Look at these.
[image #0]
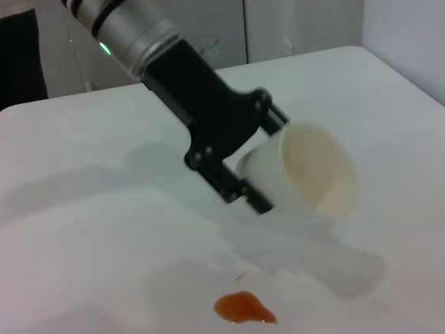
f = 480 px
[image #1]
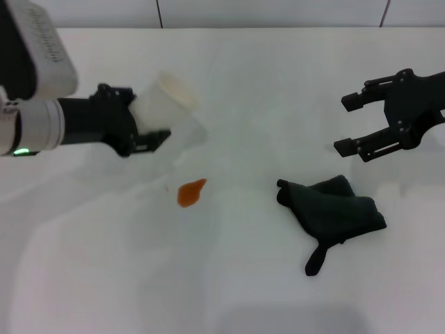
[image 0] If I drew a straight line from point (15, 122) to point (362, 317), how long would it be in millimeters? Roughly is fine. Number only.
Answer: 560
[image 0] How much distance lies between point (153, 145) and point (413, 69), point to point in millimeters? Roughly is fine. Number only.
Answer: 424
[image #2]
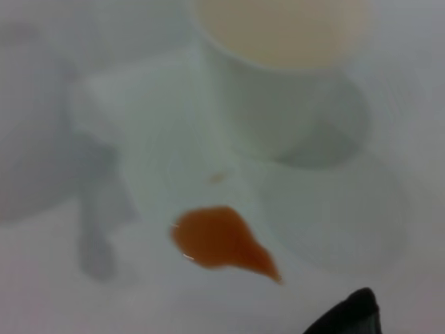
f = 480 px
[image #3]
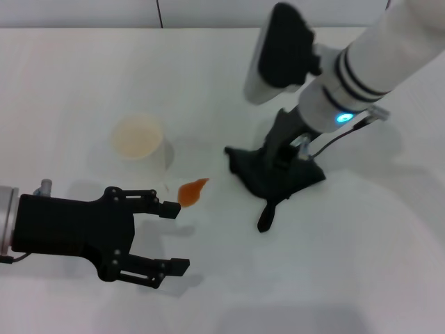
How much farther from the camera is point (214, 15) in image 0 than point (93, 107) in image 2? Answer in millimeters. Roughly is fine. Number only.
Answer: 1274
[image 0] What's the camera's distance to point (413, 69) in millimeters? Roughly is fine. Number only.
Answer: 756
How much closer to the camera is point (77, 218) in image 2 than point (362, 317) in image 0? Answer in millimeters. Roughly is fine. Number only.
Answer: 152
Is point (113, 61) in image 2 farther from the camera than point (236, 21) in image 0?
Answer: No
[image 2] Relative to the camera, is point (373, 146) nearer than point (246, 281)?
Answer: No
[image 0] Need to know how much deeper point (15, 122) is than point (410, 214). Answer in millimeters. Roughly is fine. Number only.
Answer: 212
